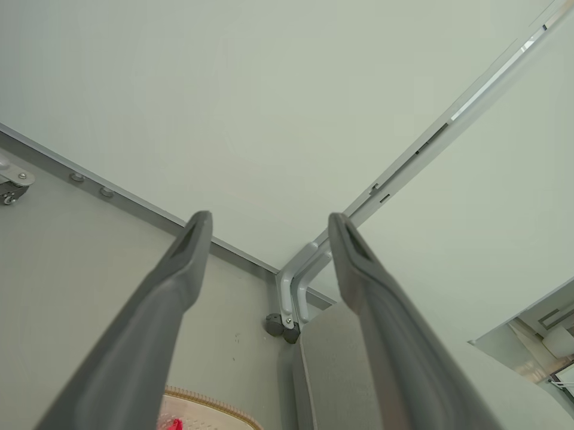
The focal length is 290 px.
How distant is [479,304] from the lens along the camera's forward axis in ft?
4.109

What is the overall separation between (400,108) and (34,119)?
2.884ft

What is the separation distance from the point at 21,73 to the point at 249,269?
0.807m

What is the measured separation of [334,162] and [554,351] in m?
5.349

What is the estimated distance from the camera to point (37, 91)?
583mm

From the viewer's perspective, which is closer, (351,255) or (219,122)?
(351,255)

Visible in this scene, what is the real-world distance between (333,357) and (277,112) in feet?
1.879

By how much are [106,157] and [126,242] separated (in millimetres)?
222

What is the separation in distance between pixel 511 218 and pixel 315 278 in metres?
0.668

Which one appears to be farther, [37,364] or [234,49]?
[234,49]

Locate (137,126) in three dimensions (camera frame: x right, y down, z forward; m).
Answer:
(-0.356, -0.211, 0.664)

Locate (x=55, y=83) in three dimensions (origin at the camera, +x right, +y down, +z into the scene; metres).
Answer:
(-0.509, -0.291, 0.581)

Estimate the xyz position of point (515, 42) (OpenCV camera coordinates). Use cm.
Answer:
(53.3, -40.3, 69.0)

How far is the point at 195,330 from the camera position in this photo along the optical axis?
2.288ft

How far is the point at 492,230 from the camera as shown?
102.6cm

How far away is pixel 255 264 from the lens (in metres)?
1.059

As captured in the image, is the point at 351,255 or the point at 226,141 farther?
the point at 226,141

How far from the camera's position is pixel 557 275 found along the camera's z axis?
1221 mm

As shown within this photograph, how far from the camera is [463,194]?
92.2 centimetres

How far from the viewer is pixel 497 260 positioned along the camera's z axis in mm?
1112

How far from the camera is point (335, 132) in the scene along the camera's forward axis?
2.470ft

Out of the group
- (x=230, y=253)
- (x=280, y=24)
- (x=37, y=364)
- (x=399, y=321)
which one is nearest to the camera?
(x=399, y=321)

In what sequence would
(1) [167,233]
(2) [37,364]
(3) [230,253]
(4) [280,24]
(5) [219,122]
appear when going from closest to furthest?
(2) [37,364]
(4) [280,24]
(5) [219,122]
(1) [167,233]
(3) [230,253]
